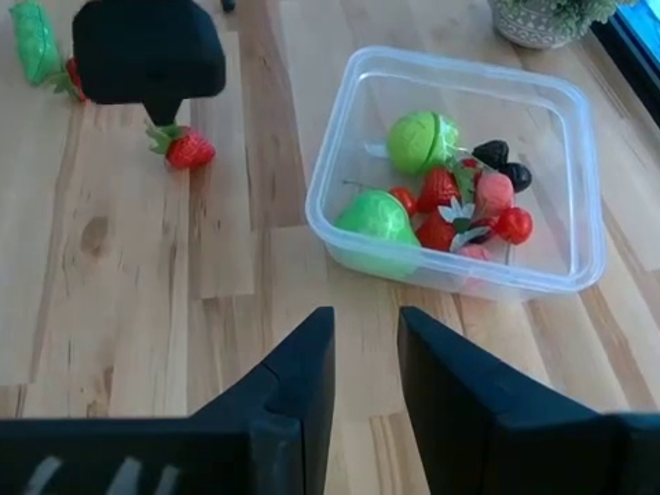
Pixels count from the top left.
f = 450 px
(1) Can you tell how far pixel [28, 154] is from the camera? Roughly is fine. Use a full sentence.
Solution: In this image, the depth of pixel [28, 154] is roughly 33 centimeters.
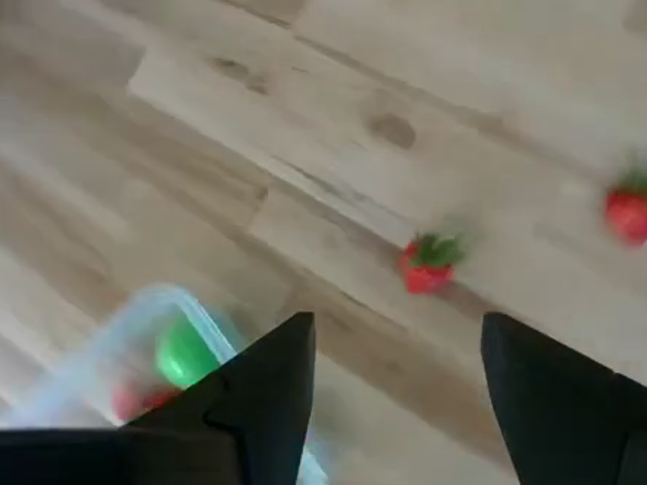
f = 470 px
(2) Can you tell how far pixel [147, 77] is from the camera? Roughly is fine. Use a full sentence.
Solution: In this image, the depth of pixel [147, 77] is roughly 37 centimeters.
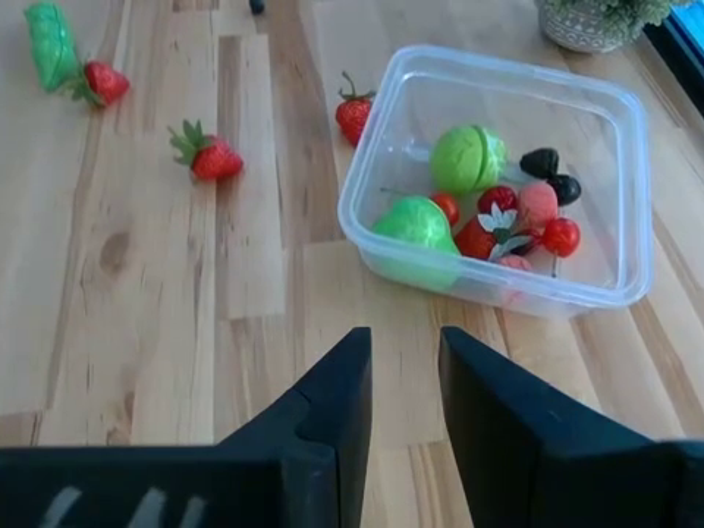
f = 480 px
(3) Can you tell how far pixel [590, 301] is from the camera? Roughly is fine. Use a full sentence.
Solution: In this image, the depth of pixel [590, 301] is roughly 25 centimeters.
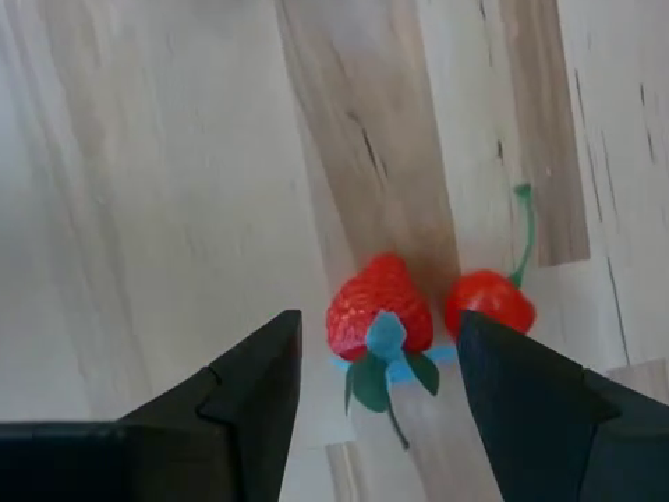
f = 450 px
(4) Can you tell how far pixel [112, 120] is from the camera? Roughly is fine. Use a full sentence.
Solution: In this image, the depth of pixel [112, 120] is roughly 14 centimeters.
